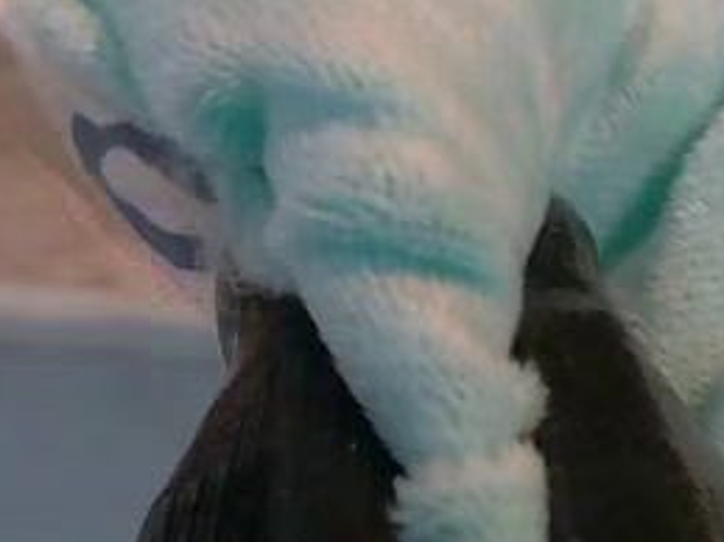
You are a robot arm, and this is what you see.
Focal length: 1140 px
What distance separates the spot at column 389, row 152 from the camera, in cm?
7 centimeters
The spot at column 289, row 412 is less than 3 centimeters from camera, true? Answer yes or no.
no
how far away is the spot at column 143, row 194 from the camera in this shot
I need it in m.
0.09 meters
